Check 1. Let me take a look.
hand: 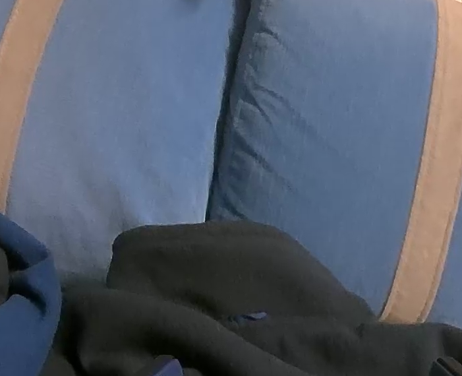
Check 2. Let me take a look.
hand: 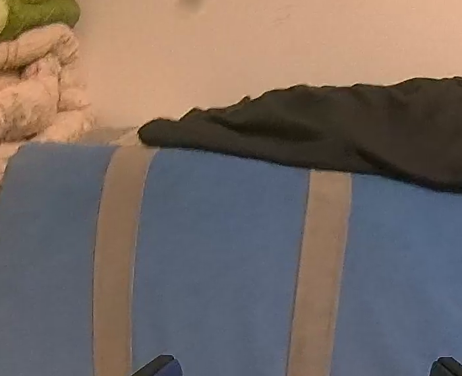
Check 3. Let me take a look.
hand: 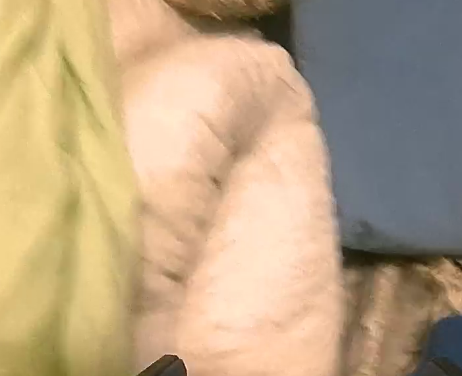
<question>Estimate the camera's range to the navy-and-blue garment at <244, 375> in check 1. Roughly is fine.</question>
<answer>about 0.26 metres</answer>
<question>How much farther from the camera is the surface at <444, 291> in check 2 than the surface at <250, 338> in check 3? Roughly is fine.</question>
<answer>0.17 metres</answer>
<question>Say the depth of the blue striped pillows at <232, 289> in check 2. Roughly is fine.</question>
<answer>about 0.46 metres</answer>
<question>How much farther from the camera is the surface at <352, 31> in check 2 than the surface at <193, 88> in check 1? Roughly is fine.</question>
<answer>0.32 metres</answer>
